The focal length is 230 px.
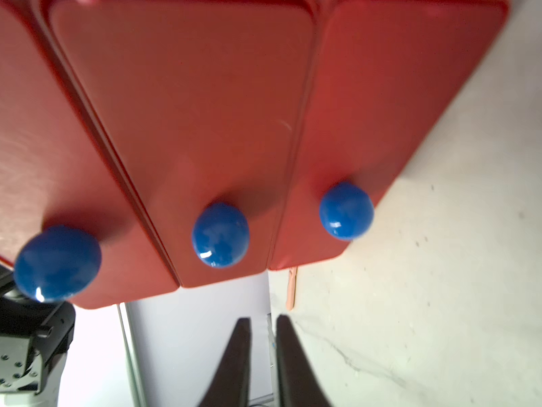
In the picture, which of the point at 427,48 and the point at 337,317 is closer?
the point at 427,48

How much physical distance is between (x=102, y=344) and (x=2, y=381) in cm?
46.8

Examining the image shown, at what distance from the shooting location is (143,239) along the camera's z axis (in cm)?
12.7

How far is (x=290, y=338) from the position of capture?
8.0 centimetres

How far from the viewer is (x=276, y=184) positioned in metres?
0.119

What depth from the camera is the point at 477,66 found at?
9.6 cm

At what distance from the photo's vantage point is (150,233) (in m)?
0.124

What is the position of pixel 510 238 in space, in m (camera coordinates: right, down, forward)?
(0.095, 0.013, 0.096)

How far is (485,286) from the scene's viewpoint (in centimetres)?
10.7

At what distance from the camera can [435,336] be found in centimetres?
13.7

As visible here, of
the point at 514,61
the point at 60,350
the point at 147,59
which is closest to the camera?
the point at 147,59

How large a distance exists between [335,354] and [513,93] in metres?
0.276

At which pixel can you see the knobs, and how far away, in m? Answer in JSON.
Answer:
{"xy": [221, 234], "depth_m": 0.109}

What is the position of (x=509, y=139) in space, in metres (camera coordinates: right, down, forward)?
(0.091, -0.023, 0.091)

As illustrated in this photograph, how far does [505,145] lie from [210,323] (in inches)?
29.22

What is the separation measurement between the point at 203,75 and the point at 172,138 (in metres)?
0.026

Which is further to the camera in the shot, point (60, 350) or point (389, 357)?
point (60, 350)

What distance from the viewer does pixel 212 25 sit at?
0.199ft

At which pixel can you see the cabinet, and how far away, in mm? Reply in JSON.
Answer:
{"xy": [185, 105], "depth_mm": 76}
